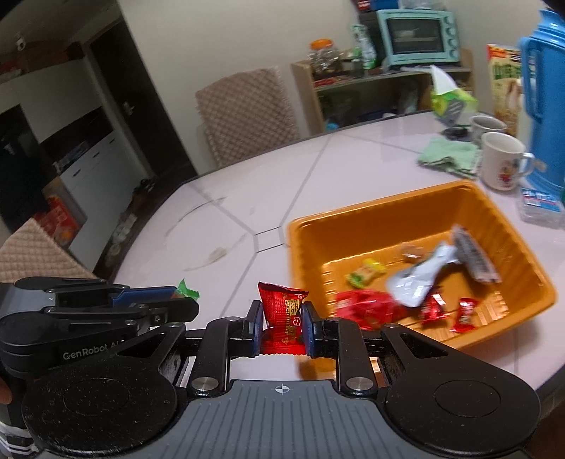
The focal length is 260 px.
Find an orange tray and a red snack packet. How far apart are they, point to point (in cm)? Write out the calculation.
Orange tray: at (330, 244), depth ≈ 35.1 cm
Red snack packet: at (281, 302), depth ≈ 14.1 cm
Offset in the image plane ≈ 7.3 cm
Depth offset = 35.1 − 14.1 = 21.0 cm
Total distance = √(offset in the image plane² + depth offset²) = √(7.3² + 21.0²) = 22.2 cm
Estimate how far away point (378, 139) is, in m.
0.59
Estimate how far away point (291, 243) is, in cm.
31.8
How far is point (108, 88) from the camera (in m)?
2.24
